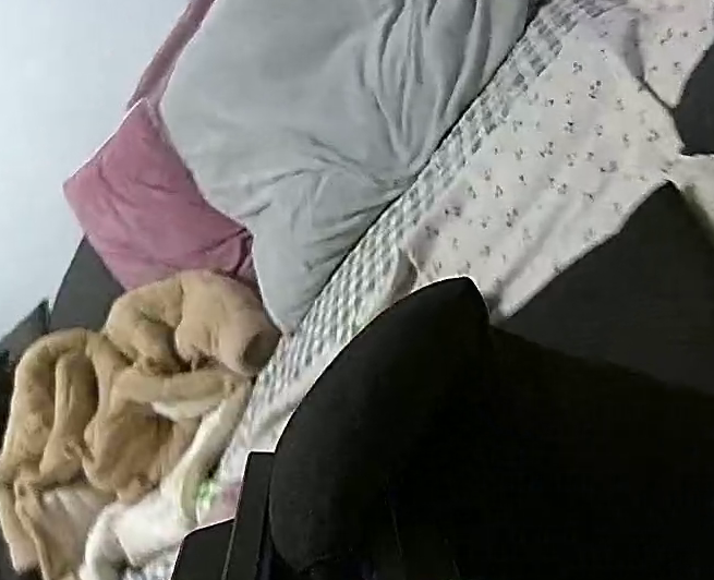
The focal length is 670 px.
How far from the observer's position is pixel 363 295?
0.877 meters

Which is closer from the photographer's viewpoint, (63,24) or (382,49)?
(382,49)

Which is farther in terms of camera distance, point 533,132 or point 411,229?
point 411,229

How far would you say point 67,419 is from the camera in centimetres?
129.8

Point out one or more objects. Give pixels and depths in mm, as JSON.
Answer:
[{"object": "grey pillow", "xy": [371, 23], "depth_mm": 973}]

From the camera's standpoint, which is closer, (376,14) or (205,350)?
(376,14)

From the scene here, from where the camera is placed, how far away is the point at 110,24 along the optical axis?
4.321 feet

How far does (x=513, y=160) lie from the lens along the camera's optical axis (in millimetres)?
691

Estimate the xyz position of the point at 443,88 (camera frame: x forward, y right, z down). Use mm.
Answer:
(892, 120, -276)

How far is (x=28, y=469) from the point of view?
51.80 inches

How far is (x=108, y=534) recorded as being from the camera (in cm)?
127.9

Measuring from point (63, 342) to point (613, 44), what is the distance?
126.7 cm

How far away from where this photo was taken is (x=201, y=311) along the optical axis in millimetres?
1210

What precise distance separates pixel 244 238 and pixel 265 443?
1.782 feet

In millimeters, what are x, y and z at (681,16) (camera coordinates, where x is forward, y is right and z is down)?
(500, 284, -235)

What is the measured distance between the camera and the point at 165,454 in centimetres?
133.6

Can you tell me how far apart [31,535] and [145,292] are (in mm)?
609

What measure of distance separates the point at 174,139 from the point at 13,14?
547 mm
